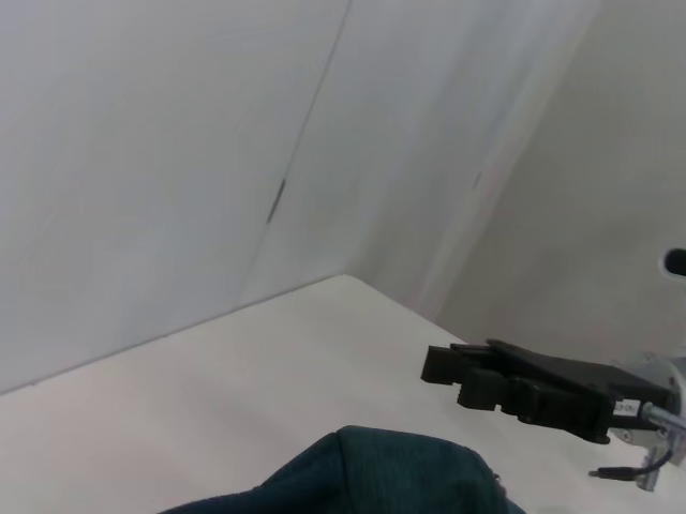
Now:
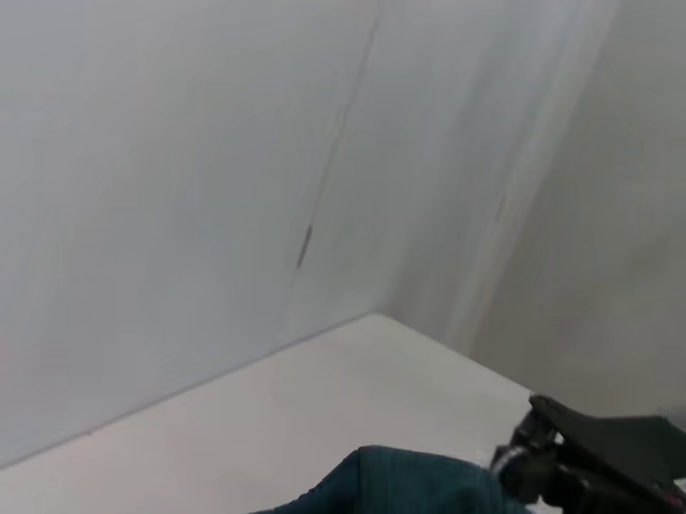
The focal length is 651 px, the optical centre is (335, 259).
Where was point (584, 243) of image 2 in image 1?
[558, 216]
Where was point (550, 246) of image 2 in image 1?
[524, 217]
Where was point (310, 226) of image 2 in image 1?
[282, 182]
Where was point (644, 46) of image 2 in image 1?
[635, 19]
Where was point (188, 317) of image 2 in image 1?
[148, 269]
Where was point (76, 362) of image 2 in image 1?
[25, 310]
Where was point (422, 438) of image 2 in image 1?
[384, 403]
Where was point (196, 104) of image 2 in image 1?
[165, 42]
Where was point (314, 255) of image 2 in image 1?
[285, 212]
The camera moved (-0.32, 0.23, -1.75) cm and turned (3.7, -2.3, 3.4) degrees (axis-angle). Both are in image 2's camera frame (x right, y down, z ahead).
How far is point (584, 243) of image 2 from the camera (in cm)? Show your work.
In image 1: (558, 216)
Lens distortion: small
Corrected for the turn = (558, 216) rotated by (-3.7, 2.3, -3.4) degrees = (585, 244)
Parallax in x = 585 − 584 = 1 px, too small to triangulate
Estimated depth ≈ 150.1 cm
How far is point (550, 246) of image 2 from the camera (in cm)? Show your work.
In image 1: (524, 217)
Lens distortion: small
Corrected for the turn = (524, 217) rotated by (-3.7, 2.3, -3.4) degrees = (551, 247)
Parallax in x = 551 − 550 = 1 px, too small to triangulate
Estimated depth ≈ 153.7 cm
